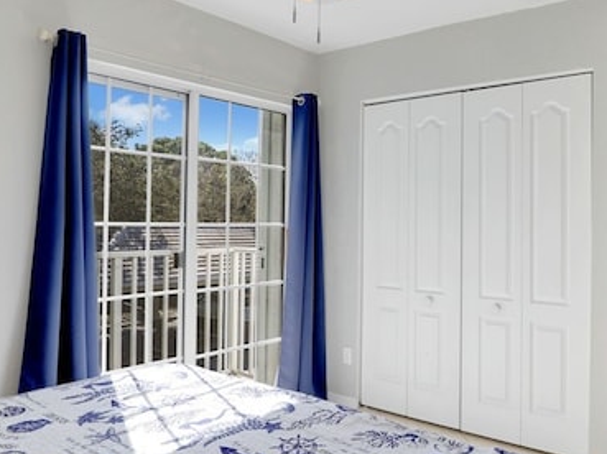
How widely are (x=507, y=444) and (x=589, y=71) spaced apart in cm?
221

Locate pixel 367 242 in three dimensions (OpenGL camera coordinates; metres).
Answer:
(0.46, -0.11, -4.10)

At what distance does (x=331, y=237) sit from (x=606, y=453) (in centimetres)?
222

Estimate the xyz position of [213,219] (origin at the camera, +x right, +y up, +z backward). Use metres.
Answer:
(-0.55, 0.05, -3.80)

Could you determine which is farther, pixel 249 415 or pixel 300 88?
pixel 300 88

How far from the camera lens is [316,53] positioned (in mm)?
4336

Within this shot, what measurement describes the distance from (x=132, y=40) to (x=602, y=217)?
2.69m

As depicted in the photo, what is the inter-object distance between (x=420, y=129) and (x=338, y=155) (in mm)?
695

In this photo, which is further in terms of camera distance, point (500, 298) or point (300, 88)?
point (300, 88)

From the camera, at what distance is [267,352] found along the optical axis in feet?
13.7

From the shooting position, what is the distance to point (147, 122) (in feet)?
11.4

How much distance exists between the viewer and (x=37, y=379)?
2.81m

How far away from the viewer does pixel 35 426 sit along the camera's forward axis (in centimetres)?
195

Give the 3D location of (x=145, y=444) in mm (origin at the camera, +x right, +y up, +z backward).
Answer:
(-435, -613, -1767)

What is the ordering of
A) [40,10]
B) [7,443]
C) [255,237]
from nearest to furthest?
[7,443] < [40,10] < [255,237]

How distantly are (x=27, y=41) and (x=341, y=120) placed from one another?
204 centimetres

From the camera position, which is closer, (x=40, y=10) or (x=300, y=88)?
(x=40, y=10)

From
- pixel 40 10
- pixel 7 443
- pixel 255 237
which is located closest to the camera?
pixel 7 443

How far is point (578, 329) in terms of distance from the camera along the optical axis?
10.2 ft

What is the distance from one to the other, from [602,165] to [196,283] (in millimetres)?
2440

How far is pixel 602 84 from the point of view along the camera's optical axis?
9.80ft

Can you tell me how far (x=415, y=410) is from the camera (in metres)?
3.86

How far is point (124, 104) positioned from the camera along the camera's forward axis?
11.0 ft
